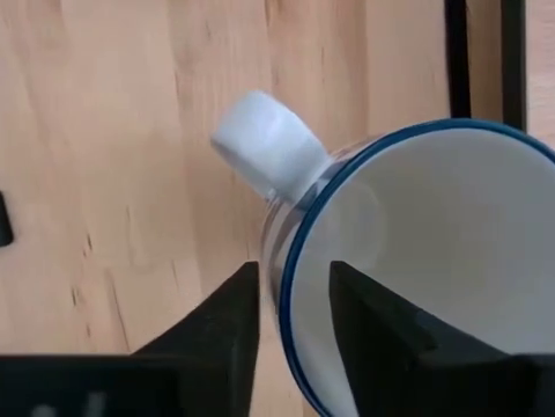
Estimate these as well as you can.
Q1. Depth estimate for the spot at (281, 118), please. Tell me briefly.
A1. 8.6 cm from the camera.

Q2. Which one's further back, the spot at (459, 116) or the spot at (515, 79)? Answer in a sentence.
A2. The spot at (459, 116) is further.

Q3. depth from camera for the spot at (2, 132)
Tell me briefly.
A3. Close to 16.2 cm.

